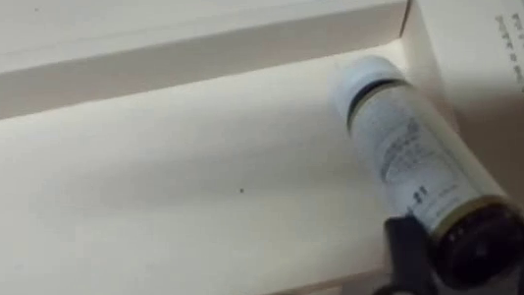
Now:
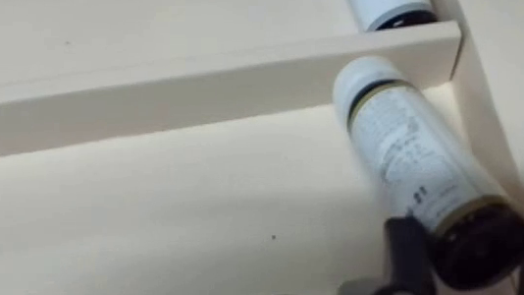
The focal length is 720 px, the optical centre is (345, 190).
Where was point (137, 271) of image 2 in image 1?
[119, 226]
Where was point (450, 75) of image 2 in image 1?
[399, 33]
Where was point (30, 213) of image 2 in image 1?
[15, 176]
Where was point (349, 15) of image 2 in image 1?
out of view
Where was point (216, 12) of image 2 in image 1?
out of view
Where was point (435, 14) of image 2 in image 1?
out of view
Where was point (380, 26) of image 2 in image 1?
out of view
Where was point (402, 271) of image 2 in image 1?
on the gripper
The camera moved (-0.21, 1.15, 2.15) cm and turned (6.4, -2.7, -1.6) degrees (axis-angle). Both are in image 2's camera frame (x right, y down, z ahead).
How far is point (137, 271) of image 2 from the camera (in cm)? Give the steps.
Match in image 1: (119, 226)
Lens distortion: small
Corrected for the turn = (119, 226) rotated by (-6.4, 2.7, 1.6) degrees = (151, 300)
Disparity in y = 300 - 271 = 29 px
Pixels from centre = 300 - 190 = 110 px
Depth = (focal length · move down - pixels from centre · move ahead) / disparity = (720 · 1.15 - 110 · 2.15) / 29 = (828 - 236.5) / 29 = 591.5 / 29 = 20.4 cm
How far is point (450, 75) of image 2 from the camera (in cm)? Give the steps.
Match in image 1: (399, 33)
Lens distortion: small
Corrected for the turn = (399, 33) rotated by (-6.4, 2.7, 1.6) degrees = (435, 117)
Disparity in y = 117 - 75 = 42 px
Pixels from centre = 117 - 190 = -73 px
Depth = (focal length · move down - pixels from centre · move ahead) / disparity = (720 · 1.15 - (-73) · 2.15) / 42 = (828 - (-156.95)) / 42 = 984.95 / 42 = 23.5 cm
